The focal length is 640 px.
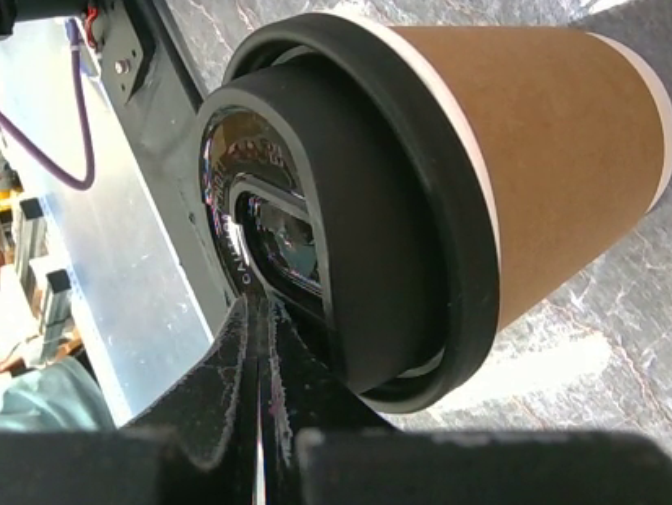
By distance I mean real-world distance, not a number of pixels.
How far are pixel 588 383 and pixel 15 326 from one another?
0.978 metres

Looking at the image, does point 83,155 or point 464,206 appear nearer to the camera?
point 464,206

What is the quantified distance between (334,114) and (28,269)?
3.071 ft

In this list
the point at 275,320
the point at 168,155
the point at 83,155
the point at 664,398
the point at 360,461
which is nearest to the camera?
the point at 360,461

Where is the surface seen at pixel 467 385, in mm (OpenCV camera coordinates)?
(53, 54, 267)

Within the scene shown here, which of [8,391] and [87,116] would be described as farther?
[8,391]

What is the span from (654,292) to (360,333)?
0.117 m

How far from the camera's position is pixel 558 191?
12.8cm

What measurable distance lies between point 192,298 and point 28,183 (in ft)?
1.670

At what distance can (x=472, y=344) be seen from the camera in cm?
11.7

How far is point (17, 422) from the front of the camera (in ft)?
3.377

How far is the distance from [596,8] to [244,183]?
0.112m

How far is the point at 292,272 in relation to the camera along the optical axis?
0.142 m

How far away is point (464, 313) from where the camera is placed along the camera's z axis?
113mm

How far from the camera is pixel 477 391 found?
0.866 ft

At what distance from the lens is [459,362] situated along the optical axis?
0.119 m

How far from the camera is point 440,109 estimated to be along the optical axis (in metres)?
0.109

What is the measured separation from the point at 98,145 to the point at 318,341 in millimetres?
486

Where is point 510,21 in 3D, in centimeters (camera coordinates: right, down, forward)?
(5.3, -7.1, 20.0)

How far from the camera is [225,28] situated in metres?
0.329

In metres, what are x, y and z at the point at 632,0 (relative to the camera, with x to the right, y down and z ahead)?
(0.077, -0.066, 0.170)

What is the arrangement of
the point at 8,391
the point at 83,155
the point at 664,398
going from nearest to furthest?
1. the point at 664,398
2. the point at 83,155
3. the point at 8,391

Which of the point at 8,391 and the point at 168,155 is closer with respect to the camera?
the point at 168,155
